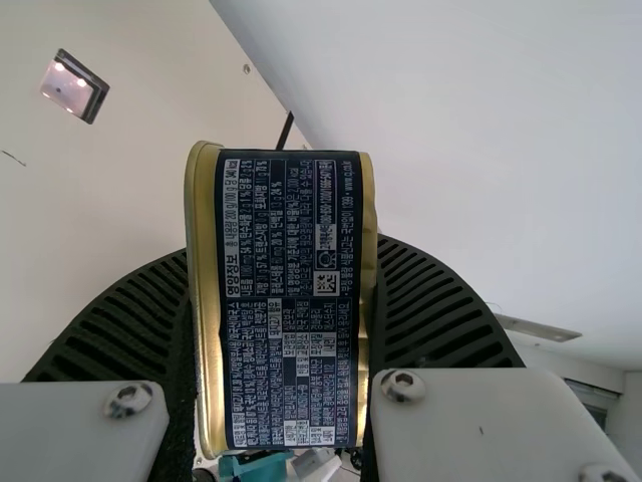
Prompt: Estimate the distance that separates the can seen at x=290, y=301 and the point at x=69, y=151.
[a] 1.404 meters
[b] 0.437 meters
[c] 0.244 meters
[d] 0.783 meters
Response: b

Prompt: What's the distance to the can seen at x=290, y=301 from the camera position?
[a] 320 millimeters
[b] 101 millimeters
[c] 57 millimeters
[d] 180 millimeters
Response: b

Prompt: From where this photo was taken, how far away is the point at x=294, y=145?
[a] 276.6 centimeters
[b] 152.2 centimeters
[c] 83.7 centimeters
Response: c

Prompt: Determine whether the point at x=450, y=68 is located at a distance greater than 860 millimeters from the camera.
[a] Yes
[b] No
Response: b

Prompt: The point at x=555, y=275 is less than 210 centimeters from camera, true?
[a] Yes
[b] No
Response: a

